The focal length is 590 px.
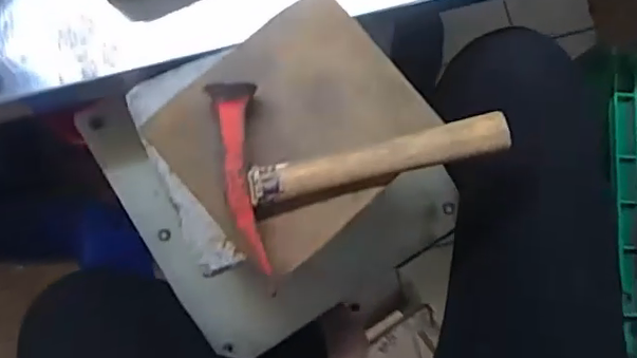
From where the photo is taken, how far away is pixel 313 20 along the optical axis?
1.426 feet

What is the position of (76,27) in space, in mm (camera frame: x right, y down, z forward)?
(-189, -119, 479)

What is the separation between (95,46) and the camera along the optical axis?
0.477 m

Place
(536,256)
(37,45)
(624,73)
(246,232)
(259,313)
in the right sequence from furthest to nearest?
(624,73), (259,313), (536,256), (37,45), (246,232)

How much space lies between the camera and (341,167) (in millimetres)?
417

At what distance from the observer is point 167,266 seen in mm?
576

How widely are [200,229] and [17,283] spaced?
411 millimetres

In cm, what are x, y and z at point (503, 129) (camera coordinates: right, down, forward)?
(13.6, -3.7, 42.8)

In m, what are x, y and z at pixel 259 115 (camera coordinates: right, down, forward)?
(-0.042, -0.046, 0.429)

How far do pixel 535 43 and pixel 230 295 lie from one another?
0.379 meters

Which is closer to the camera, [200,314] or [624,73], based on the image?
[200,314]

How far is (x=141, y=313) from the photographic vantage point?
524mm

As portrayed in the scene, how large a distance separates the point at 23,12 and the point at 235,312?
316 mm

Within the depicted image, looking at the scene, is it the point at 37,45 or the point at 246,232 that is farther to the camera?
the point at 37,45

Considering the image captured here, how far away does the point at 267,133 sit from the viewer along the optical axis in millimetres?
426

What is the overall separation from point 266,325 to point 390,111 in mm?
263

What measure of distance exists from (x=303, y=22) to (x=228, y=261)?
0.181 meters

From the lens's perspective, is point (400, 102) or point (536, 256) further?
point (536, 256)

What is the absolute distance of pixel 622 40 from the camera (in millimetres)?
1220

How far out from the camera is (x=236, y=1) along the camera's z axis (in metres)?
0.544

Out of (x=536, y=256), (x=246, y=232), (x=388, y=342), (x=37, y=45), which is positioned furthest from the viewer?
(x=388, y=342)

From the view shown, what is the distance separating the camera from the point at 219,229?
43.2cm

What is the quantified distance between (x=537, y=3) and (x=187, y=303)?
0.979m
